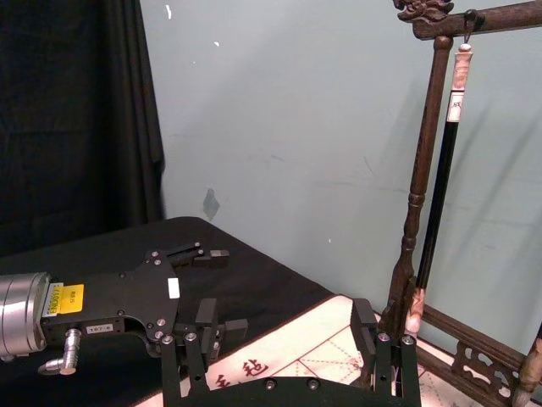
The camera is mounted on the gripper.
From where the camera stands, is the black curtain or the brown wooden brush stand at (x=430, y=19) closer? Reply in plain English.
Looking at the black curtain and the brown wooden brush stand at (x=430, y=19), the camera sits closer to the brown wooden brush stand.
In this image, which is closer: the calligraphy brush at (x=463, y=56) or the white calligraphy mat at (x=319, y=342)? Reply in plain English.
Between the calligraphy brush at (x=463, y=56) and the white calligraphy mat at (x=319, y=342), the lens is nearest to the calligraphy brush.
